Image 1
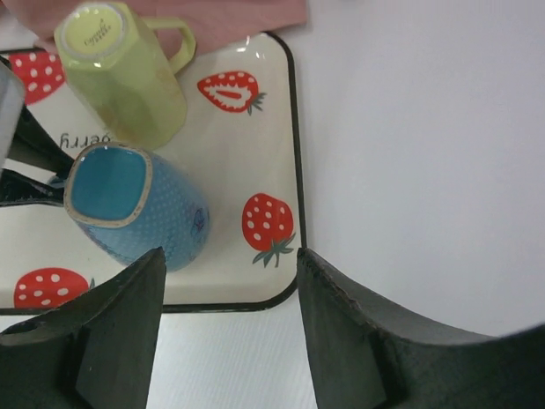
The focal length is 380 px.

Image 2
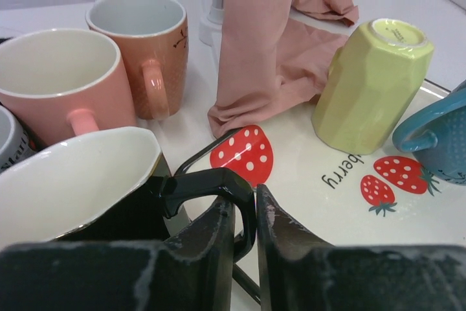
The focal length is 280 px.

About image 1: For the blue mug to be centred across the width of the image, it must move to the right.
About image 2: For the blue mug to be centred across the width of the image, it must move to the left.
